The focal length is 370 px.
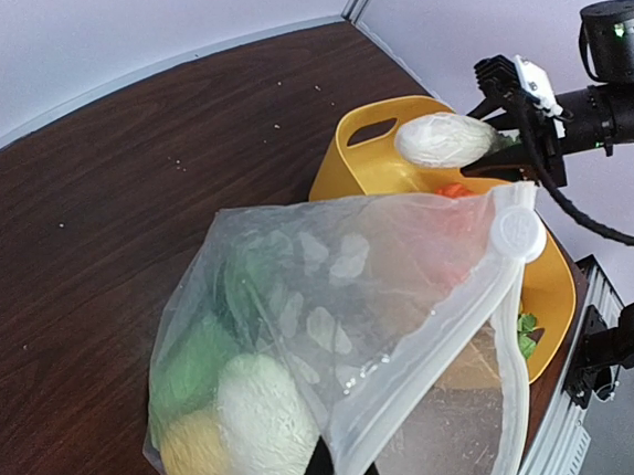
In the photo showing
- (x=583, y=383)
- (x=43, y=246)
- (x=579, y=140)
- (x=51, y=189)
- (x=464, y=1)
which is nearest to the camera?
(x=579, y=140)

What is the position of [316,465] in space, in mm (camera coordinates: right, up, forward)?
(-1, -49, 70)

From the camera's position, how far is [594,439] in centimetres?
42.4

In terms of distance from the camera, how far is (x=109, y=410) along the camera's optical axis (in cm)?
26.1

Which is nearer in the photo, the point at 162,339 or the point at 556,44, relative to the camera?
the point at 162,339

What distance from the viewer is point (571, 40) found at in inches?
17.62

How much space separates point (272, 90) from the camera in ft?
1.59

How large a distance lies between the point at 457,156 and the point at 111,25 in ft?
1.34

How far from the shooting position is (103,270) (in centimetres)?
31.1

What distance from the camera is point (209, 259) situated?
33.1cm

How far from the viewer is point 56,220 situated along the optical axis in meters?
0.31

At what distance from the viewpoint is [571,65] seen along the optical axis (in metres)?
0.47

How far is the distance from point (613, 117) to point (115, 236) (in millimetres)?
466

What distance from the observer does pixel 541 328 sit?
37.4 centimetres

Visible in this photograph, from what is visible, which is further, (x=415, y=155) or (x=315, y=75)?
(x=315, y=75)

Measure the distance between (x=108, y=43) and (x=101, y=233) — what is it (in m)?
0.24

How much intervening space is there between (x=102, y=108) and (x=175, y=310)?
0.27 meters

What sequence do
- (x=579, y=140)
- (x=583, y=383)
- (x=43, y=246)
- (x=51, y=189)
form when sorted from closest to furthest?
(x=579, y=140) → (x=43, y=246) → (x=51, y=189) → (x=583, y=383)

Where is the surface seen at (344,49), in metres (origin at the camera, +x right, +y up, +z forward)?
(0.044, 0.330, 0.594)

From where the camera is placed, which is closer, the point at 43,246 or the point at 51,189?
the point at 43,246

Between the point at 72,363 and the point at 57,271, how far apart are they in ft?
0.29

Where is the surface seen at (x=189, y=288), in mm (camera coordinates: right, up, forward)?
(-116, -46, 323)

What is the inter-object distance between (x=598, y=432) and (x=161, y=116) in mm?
798
